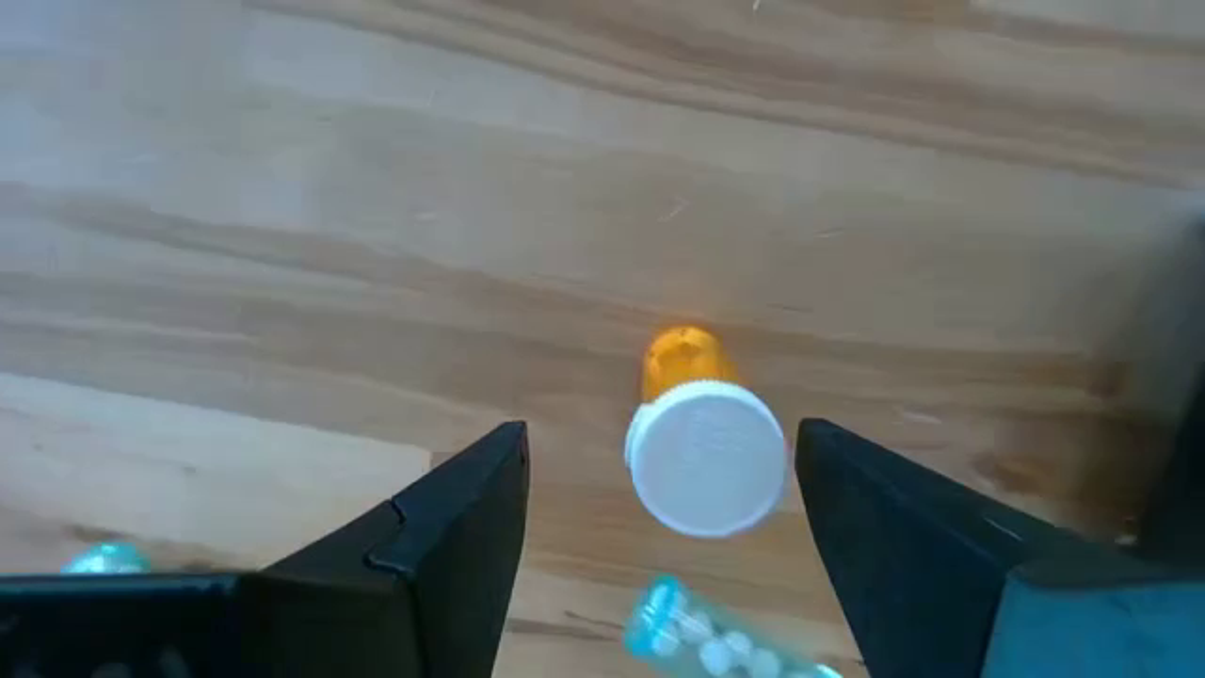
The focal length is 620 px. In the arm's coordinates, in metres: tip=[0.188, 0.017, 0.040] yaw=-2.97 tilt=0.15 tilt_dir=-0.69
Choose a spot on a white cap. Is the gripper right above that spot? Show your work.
White cap: at (701, 449)
Where the gripper would land: (674, 445)
Error right in the picture ≈ 0.005 m
Error up in the picture ≈ 0.001 m
Picture right, in the arm's axes = (cos(yaw), sin(yaw)) = (cos(-2.97), sin(-2.97)) = (-0.985, -0.171)
Picture up, in the arm's axes = (-sin(yaw), cos(yaw)) = (0.171, -0.985)
Move = error right × picture right + error up × picture up = 0.005 × (-0.985, -0.171) + 0.001 × (0.171, -0.985) = (-0.005, -0.002) m
Goal = tip + move = (0.188, 0.017) + (-0.005, -0.002) = (0.183, 0.015) m
Distance to move = √((-0.005)² + (-0.002)²) = 0.005 m
Lined up (within 0.02 m)? 0.005 < 0.02, so yes
